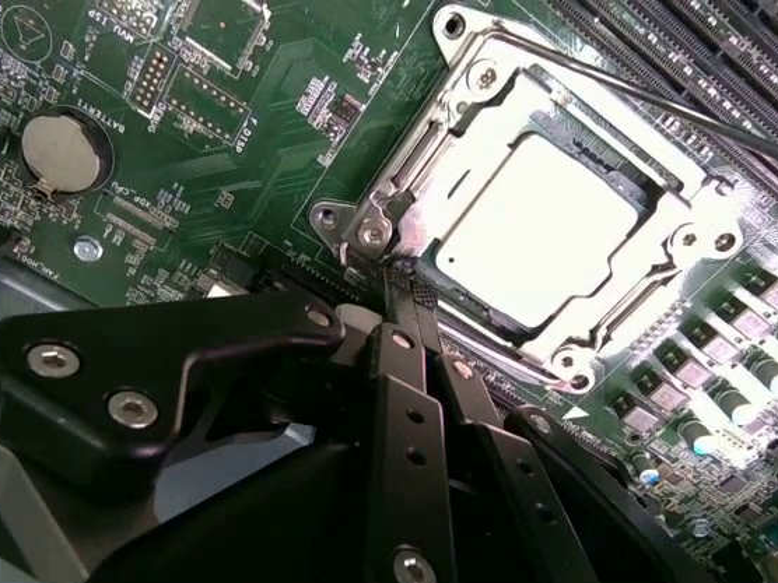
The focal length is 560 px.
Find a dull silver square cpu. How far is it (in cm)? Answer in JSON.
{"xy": [542, 232], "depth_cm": 14.4}
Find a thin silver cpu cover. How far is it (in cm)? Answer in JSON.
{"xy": [472, 126], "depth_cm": 13.3}
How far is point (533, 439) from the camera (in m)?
0.116
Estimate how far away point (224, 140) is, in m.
0.143
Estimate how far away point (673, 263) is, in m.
0.148
